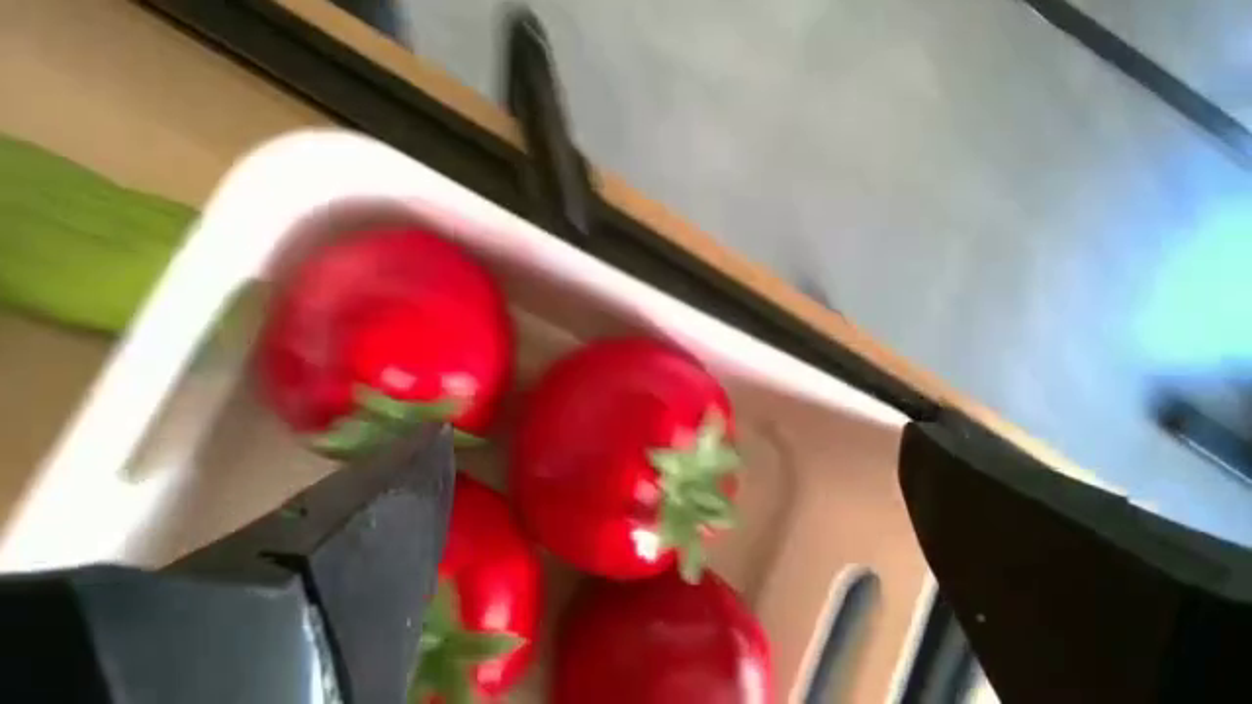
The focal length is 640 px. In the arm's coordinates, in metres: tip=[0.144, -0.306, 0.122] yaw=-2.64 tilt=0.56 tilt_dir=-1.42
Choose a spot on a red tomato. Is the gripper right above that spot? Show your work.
Red tomato: pixel (623, 462)
Going straight down, the gripper lands at: (613, 458)
Error right in the picture ≈ 0.003 m
Error up in the picture ≈ -0.001 m
Picture right, in the arm's axes = (cos(yaw), sin(yaw)) = (cos(-2.64), sin(-2.64)) = (-0.877, -0.481)
Picture up, in the arm's axes = (-sin(yaw), cos(yaw)) = (0.481, -0.877)
Move = error right · picture right + error up · picture up = 0.003 · (-0.877, -0.481) + (-0.001) · (0.481, -0.877) = (-0.003, -0.001) m
New position = tip + move = (0.144, -0.306) + (-0.003, -0.001) = (0.141, -0.307) m
Length of the move = √((-0.003)² + (-0.001)²) = 0.003 m
Lined up (within 0.02 m)? 0.003 < 0.02, so yes
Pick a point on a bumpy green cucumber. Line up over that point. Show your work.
Bumpy green cucumber: pixel (92, 233)
Going straight down, the gripper lands at: (613, 458)
Error right in the picture ≈ -0.138 m
Error up in the picture ≈ 0.058 m
Picture right, in the arm's axes = (cos(yaw), sin(yaw)) = (cos(-2.64), sin(-2.64)) = (-0.877, -0.481)
Picture up, in the arm's axes = (-sin(yaw), cos(yaw)) = (0.481, -0.877)
Move = error right · picture right + error up · picture up = -0.138 · (-0.877, -0.481) + 0.058 · (0.481, -0.877) = (0.149, 0.016) m
New position = tip + move = (0.144, -0.306) + (0.149, 0.016) = (0.293, -0.290) m
Length of the move = √(0.149² + 0.016²) = 0.150 m
Lined up before the move (within 0.02 m)? 0.150 ≥ 0.02, so no
